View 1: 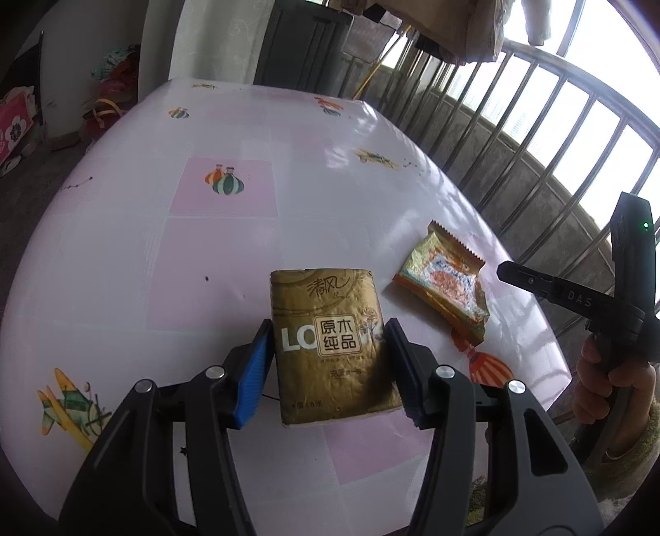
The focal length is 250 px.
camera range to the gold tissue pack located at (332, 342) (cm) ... 10.0
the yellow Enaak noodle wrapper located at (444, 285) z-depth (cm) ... 20.3
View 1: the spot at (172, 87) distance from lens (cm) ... 37.2
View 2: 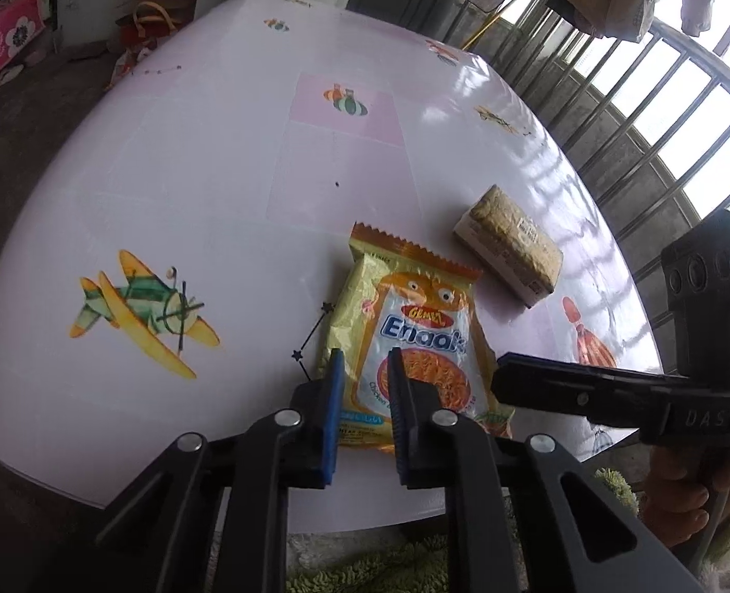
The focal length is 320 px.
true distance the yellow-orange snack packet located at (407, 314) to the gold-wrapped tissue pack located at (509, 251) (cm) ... 8.0
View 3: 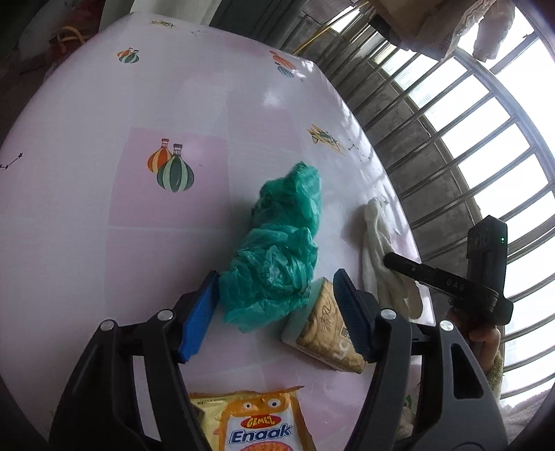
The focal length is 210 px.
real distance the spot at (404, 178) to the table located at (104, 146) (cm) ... 110.4
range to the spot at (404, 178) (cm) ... 90.7
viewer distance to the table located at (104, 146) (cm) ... 12.3
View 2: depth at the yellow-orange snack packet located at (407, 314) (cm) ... 15.6
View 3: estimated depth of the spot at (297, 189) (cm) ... 12.8
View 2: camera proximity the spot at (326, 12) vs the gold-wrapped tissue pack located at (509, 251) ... gold-wrapped tissue pack located at (509, 251)
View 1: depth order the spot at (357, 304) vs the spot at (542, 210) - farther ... spot at (542, 210)
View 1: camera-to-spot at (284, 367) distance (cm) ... 9.2
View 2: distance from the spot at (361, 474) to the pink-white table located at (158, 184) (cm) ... 17.5
